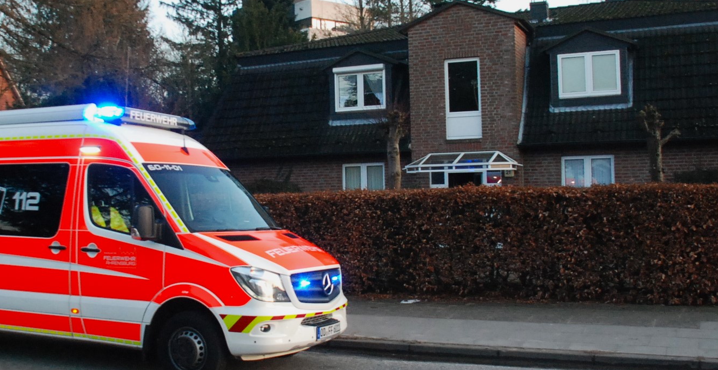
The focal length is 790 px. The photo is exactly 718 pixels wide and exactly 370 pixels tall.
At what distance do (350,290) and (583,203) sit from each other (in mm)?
4022

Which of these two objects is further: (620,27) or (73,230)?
(620,27)

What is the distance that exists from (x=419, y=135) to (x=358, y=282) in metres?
10.3

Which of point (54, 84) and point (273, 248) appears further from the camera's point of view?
point (54, 84)

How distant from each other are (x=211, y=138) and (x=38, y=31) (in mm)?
6265

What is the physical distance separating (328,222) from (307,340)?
18.8ft

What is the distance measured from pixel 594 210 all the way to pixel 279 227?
515cm

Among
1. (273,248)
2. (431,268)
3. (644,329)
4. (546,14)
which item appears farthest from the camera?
(546,14)

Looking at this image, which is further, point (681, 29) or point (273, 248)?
point (681, 29)

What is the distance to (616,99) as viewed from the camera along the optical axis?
854 inches

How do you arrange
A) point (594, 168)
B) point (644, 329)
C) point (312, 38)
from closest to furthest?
point (644, 329), point (594, 168), point (312, 38)

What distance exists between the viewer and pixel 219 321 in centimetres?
733

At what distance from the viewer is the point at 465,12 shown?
22.3 meters

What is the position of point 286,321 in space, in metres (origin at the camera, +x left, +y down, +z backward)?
(0.68, 1.28, -7.40)

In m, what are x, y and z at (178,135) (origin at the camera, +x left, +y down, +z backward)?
(2.13, -0.59, -9.20)

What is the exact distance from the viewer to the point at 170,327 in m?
7.53

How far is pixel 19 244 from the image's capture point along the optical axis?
8.35 metres

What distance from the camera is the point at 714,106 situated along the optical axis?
20492 millimetres

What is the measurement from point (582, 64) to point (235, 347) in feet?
56.3

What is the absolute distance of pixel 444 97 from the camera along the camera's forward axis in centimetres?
2247

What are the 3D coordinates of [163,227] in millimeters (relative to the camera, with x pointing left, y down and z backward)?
(1892, 409, -7554)

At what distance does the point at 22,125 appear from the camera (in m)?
8.81

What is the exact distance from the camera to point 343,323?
8.25 meters
